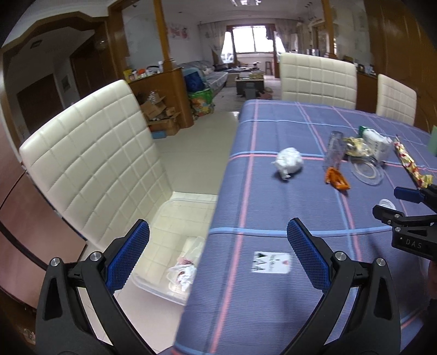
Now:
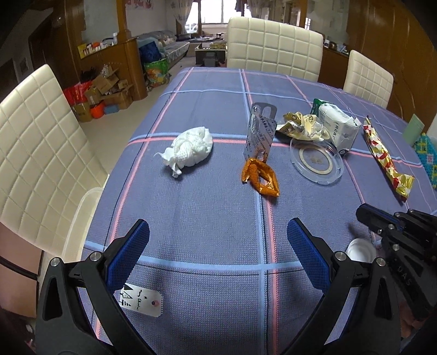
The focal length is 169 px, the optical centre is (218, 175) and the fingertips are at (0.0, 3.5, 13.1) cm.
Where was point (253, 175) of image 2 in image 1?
[333, 177]
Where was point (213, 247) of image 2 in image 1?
[318, 221]
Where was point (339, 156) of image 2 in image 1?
[379, 167]
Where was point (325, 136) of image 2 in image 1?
[369, 153]
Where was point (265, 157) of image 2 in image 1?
[338, 167]
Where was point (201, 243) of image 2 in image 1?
[311, 219]
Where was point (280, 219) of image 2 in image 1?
[351, 204]
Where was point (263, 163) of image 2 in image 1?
[337, 170]
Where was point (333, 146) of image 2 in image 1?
[375, 159]
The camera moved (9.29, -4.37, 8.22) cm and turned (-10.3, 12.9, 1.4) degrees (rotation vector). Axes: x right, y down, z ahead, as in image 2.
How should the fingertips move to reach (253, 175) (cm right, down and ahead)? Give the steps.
Match in image 1: (333, 177)
Lens distortion: too large to triangulate
Depth by eye ~ 17.6 cm
Right of the camera = (x - centre x) * depth / focal length = (253 - 218) * 17.6 / 169 = 3.6 cm
Down from the camera = (y - centre y) * depth / focal length = (175 - 175) * 17.6 / 169 = 0.0 cm
From the fingertips = (right, down, depth) - fingertips = (3.6, 0.0, 17.6) - (0.0, 3.5, 13.1) = (3.6, -3.5, 4.5) cm
Between the fingers? no
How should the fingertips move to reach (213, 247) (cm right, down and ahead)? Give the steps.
Match in image 1: (318, 221)
Lens distortion: significant, but it mostly cancels in the depth
Corrected for the turn = (318, 221) rotated by (10.3, -12.9, -1.4) degrees = (271, 185)
Parallax in y = 185 - 247 = -62 px
Pixels from centre = 185 - 175 = 10 px
Depth = (focal length * move down - pixels from centre * move ahead) / parallax = (169 * (-4.37) - 10 * 8.22) / (-62) = (-738.53 - 82.2) / (-62) = -820.73 / (-62) = 13.2 cm
Right of the camera ~ -0.4 cm
Down from the camera ~ 6.0 cm
From the fingertips = (right, down, depth) - fingertips = (-0.4, 6.0, 13.2) - (0.0, 3.5, 13.1) = (-0.4, 2.5, 0.1) cm
Between the fingers? no
